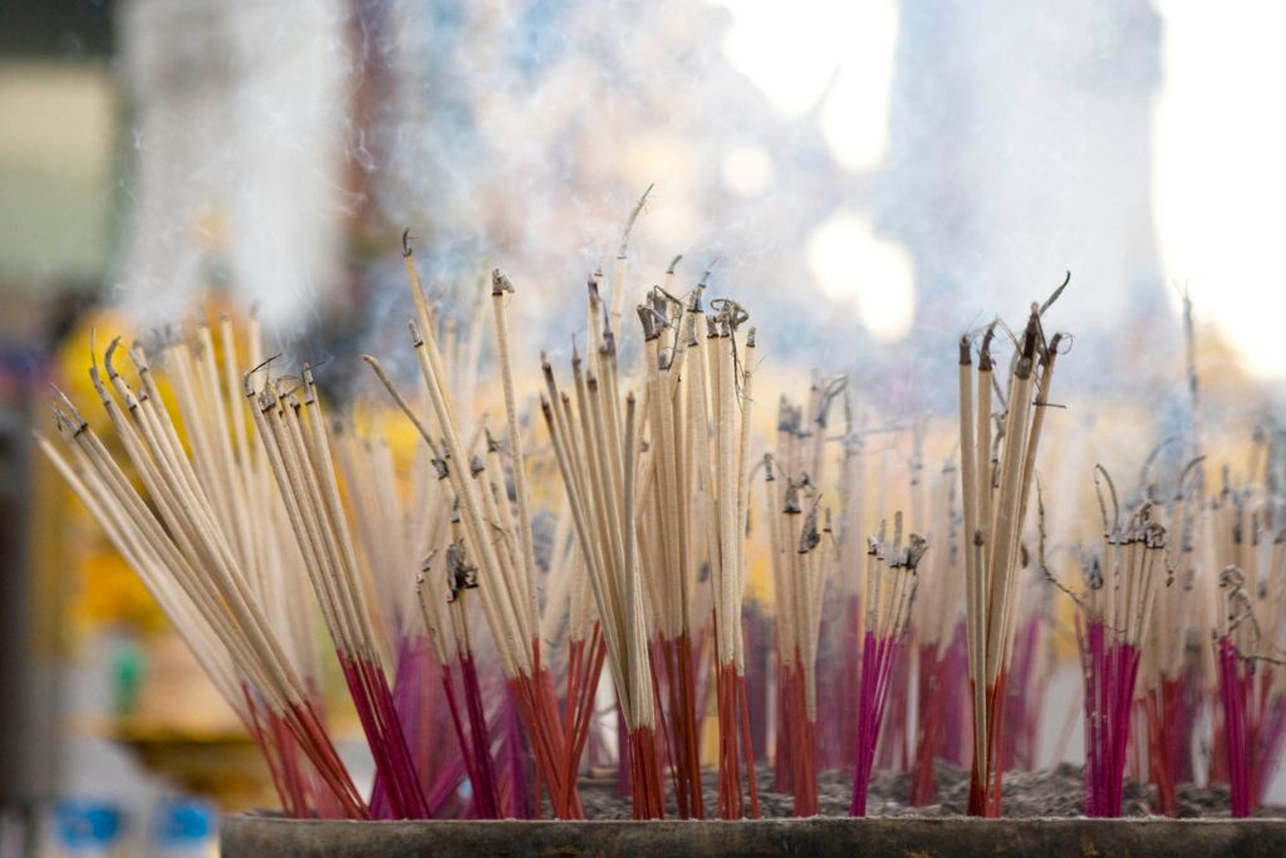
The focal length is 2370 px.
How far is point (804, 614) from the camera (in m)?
1.024
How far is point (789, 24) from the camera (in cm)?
138.1
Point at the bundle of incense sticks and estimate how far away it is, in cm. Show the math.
Location: (492, 539)
Endpoints: (406, 235), (565, 817)
Span in the image = sqrt((565 - 406)^2 + (817 - 235)^2) = 603 px
Physical span ≈ 25.7 cm
Depth = focal length * physical span / span in the image = 2370 * 25.7 / 603 = 101.0 cm
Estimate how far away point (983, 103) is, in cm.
147.7
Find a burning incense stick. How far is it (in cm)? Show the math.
Location: (999, 530)
Endpoints: (978, 812), (1032, 307)
Span in the image = sqrt((1032 - 978)^2 + (812 - 307)^2) = 508 px
Physical span ≈ 20.4 cm
Depth = focal length * physical span / span in the image = 2370 * 20.4 / 508 = 95.2 cm
